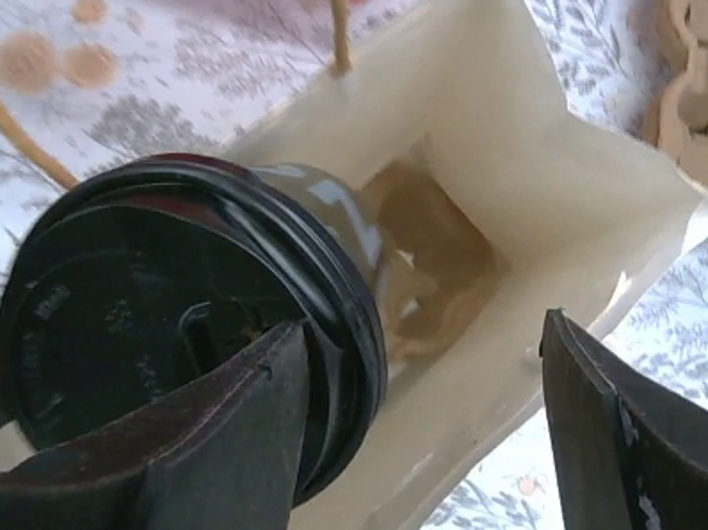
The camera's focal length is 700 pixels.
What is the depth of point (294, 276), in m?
0.146
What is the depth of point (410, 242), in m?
0.454
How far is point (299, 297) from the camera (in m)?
0.146
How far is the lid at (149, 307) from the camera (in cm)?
15.6
